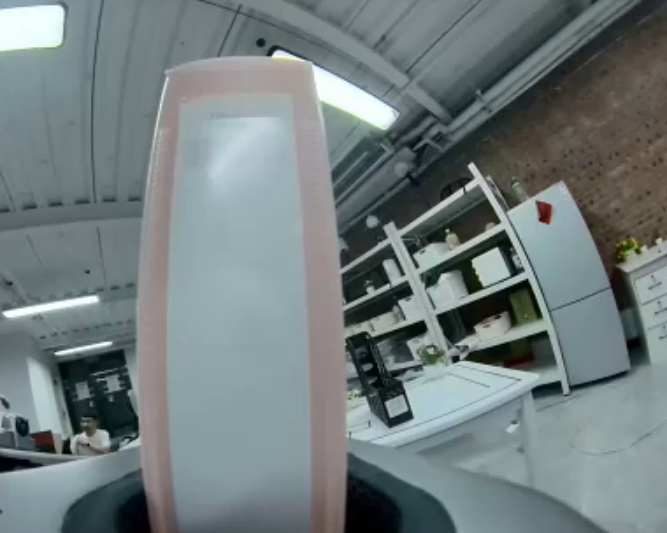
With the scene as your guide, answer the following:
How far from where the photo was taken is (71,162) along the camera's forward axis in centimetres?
138.6

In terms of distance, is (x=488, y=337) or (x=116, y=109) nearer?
(x=116, y=109)

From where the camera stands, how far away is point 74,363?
4.320m

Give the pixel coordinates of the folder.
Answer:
[232,351]

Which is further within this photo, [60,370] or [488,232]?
[60,370]

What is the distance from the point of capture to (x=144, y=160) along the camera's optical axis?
1827 millimetres

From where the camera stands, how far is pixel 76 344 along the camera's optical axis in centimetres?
366.9

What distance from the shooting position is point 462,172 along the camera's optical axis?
302.1 centimetres

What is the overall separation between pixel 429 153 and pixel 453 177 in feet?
1.295

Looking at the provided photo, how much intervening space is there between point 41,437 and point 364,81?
6563 millimetres

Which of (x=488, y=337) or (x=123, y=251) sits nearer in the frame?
(x=488, y=337)

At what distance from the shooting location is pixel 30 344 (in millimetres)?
2832

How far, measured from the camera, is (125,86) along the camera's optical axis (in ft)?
4.110

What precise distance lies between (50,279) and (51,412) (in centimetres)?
350.0

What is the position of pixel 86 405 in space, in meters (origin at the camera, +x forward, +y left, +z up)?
(4.113, 5.915, -3.382)

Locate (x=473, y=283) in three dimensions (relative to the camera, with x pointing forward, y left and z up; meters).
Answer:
(2.962, -1.562, -0.154)

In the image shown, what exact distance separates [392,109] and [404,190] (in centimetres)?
152.4

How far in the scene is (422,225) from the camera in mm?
2884
